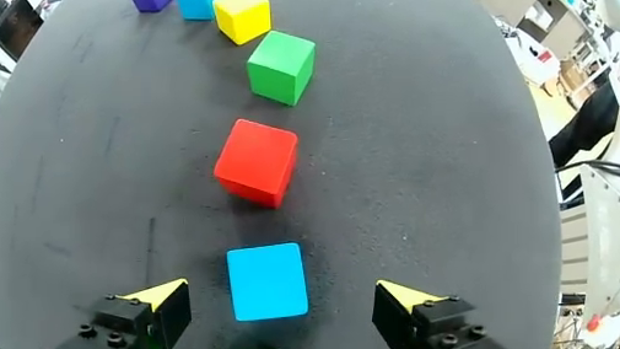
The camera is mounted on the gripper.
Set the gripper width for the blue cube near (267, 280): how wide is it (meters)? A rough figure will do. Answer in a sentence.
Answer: The real width of the blue cube near (267, 280) is roughly 0.03 metres.
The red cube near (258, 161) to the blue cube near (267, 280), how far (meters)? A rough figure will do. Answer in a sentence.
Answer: A straight line from the red cube near (258, 161) to the blue cube near (267, 280) would be 0.05 metres long.
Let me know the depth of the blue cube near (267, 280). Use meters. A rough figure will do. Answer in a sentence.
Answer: The camera is separated from the blue cube near (267, 280) by 0.10 metres.
